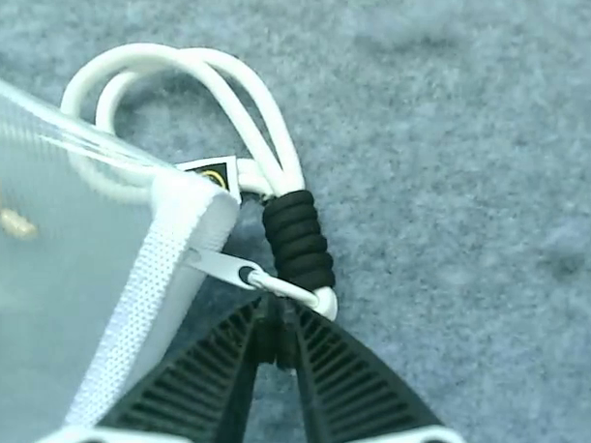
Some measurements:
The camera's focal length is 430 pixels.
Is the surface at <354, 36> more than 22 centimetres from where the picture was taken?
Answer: No.
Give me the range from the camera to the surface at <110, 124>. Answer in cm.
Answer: 14.5
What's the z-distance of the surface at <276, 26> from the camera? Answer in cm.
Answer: 15.3
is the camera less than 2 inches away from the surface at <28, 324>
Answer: No.
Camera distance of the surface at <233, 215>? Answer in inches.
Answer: 4.7
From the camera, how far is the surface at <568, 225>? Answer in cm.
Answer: 13.4
